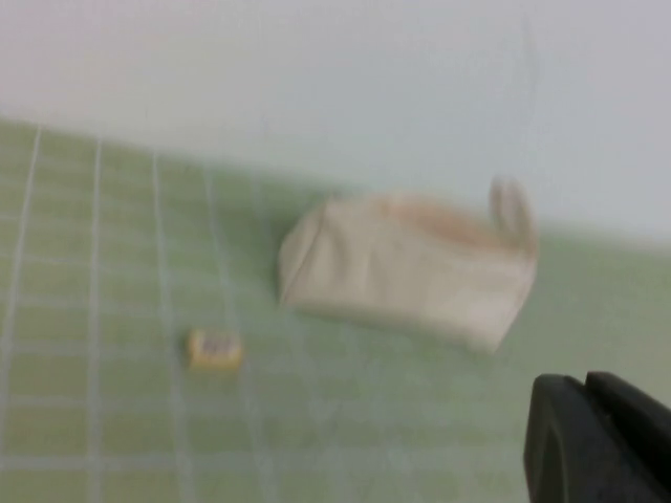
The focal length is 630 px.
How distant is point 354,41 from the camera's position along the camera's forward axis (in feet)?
1.818

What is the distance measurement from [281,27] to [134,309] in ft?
0.860

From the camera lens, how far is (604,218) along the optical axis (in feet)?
2.714

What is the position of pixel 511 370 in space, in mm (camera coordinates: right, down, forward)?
(157, 92, 561)

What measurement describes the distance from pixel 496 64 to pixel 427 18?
9.4 cm

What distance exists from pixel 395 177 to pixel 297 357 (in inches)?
11.33

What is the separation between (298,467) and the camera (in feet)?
1.286

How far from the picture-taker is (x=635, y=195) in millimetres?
815

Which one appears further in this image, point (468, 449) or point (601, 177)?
point (601, 177)

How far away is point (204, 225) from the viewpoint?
1.751 ft

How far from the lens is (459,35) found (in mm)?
579

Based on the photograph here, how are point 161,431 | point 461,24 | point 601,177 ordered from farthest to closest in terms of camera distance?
point 601,177, point 461,24, point 161,431

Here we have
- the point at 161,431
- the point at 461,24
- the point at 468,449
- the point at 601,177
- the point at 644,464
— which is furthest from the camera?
the point at 601,177

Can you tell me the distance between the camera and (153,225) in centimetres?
50.2

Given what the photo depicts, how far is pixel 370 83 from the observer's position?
1.930ft

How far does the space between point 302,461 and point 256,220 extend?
24.6 cm

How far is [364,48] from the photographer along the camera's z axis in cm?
56.1

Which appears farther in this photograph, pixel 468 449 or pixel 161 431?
pixel 468 449

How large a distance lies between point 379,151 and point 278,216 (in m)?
0.131

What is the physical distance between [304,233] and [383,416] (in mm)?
148

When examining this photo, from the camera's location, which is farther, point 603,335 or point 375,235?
point 603,335

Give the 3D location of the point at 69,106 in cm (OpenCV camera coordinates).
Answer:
(-21.3, -13.0, 52.1)

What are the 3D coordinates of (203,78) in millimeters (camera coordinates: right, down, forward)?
(-107, -158, 537)
